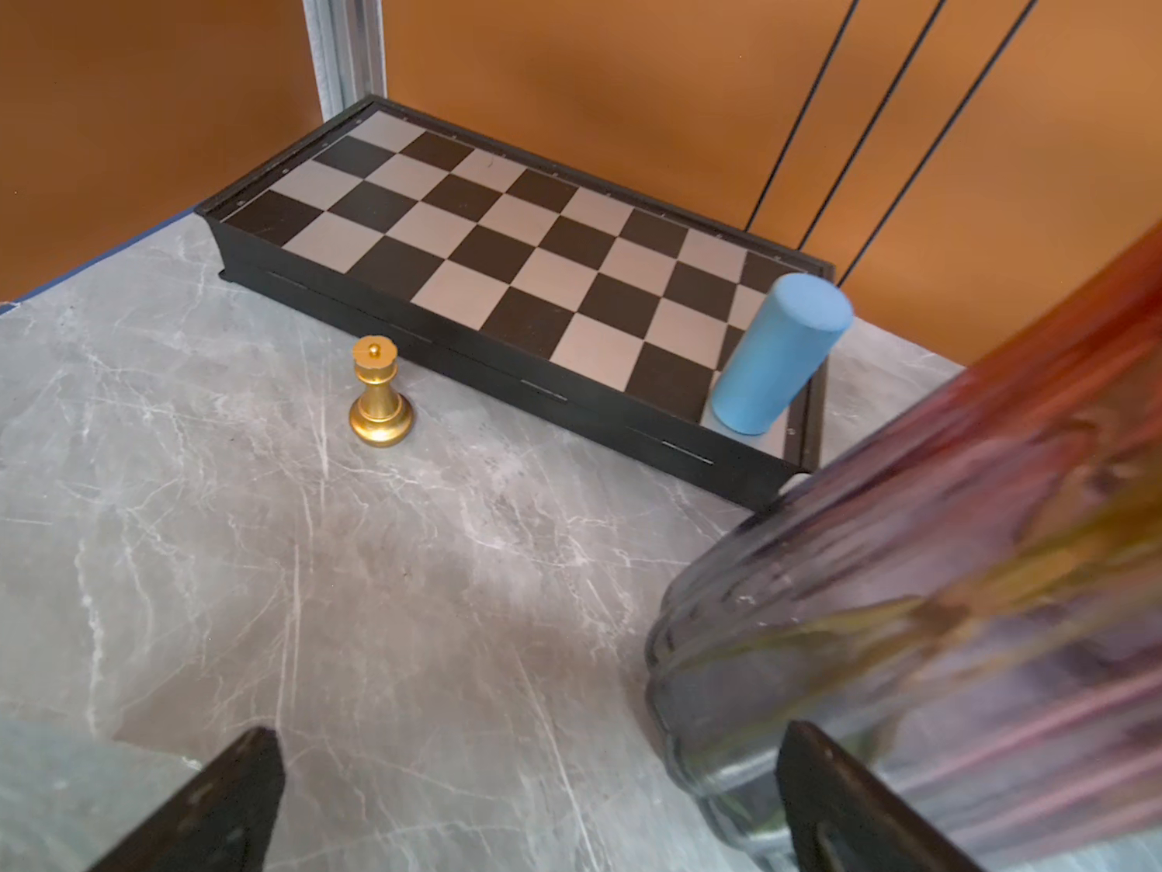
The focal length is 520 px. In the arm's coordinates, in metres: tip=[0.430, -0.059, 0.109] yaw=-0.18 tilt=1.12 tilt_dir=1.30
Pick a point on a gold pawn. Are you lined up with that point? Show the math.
Gold pawn: pixel (380, 415)
Where the gripper would land, going straight down: (482, 808)
Gap right in the picture ≈ -0.056 m
Gap up in the picture ≈ 0.138 m
Picture right, in the arm's axes = (cos(yaw), sin(yaw)) = (cos(-0.18), sin(-0.18)) = (0.984, -0.179)
Picture up, in the arm's axes = (-sin(yaw), cos(yaw)) = (0.179, 0.984)
Move = gap right × picture right + gap up × picture up = -0.056 × (0.984, -0.179) + 0.138 × (0.179, 0.984) = (-0.030, 0.146) m
Goal = tip + move = (0.430, -0.059) + (-0.030, 0.146) = (0.400, 0.087) m
Distance to move = √((-0.030)² + 0.146²) = 0.149 m
Lined up (within 0.02 m)? 0.149 ≥ 0.02, so no
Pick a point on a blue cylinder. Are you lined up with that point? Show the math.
Blue cylinder: pixel (805, 315)
Where the gripper would land, going straight down: (482, 808)
Gap right in the picture ≈ 0.096 m
Gap up in the picture ≈ 0.130 m
Picture right, in the arm's axes = (cos(yaw), sin(yaw)) = (cos(-0.18), sin(-0.18)) = (0.984, -0.179)
Picture up, in the arm's axes = (-sin(yaw), cos(yaw)) = (0.179, 0.984)
Move = gap right × picture right + gap up × picture up = 0.096 × (0.984, -0.179) + 0.130 × (0.179, 0.984) = (0.118, 0.111) m
Goal = tip + move = (0.430, -0.059) + (0.118, 0.111) = (0.548, 0.052) m
Distance to move = √(0.118² + 0.111²) = 0.162 m
Lined up (within 0.02 m)? 0.162 ≥ 0.02, so no
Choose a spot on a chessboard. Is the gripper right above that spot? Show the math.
Chessboard: pixel (572, 296)
Where the gripper would land, going straight down: (482, 808)
Gap right in the picture ≈ 0.030 m
Gap up in the picture ≈ 0.201 m
Picture right, in the arm's axes = (cos(yaw), sin(yaw)) = (cos(-0.18), sin(-0.18)) = (0.984, -0.179)
Picture up, in the arm's axes = (-sin(yaw), cos(yaw)) = (0.179, 0.984)
Move = gap right × picture right + gap up × picture up = 0.030 × (0.984, -0.179) + 0.201 × (0.179, 0.984) = (0.065, 0.192) m
Goal = tip + move = (0.430, -0.059) + (0.065, 0.192) = (0.495, 0.133) m
Distance to move = √(0.065² + 0.192²) = 0.203 m
Lined up (within 0.02 m)? 0.203 ≥ 0.02, so no
